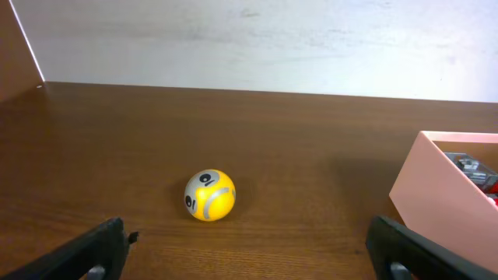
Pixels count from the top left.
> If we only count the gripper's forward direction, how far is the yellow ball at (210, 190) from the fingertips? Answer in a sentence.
The axial distance from the jaws to the yellow ball at (210, 190) is 14.7cm.
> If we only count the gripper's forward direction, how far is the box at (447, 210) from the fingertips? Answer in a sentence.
The axial distance from the jaws to the box at (447, 210) is 11.4cm.
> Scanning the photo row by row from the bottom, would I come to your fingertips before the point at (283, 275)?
No.
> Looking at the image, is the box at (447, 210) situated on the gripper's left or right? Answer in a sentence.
In the photo, the box at (447, 210) is found to the right of the gripper.
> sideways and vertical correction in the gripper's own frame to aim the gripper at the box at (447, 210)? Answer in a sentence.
To center the box at (447, 210) on the tool axis, the gripper moves 18.7cm right and 9.2cm down.
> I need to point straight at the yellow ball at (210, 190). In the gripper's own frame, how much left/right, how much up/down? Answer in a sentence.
To center the yellow ball at (210, 190) on the tool axis, the gripper moves 4.2cm left and 9.3cm down.
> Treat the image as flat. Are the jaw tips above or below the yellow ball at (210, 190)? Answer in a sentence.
In the image, the jaw tips are below the yellow ball at (210, 190).
